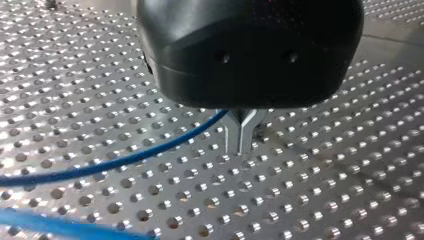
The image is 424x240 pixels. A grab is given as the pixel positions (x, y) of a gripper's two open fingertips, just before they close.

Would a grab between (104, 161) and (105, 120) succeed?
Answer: No

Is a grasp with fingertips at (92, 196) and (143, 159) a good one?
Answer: No

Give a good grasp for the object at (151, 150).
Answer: [[122, 155], [124, 197]]

